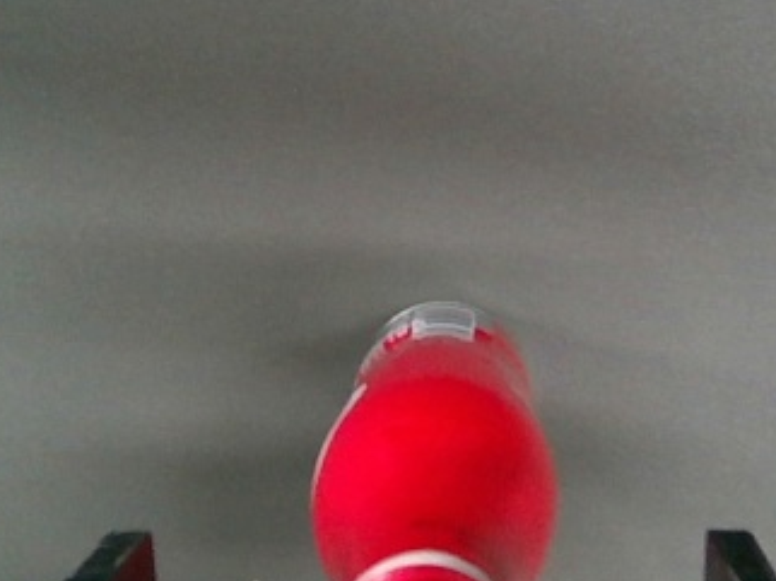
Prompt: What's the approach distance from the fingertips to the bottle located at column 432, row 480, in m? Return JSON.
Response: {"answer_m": 0.010}

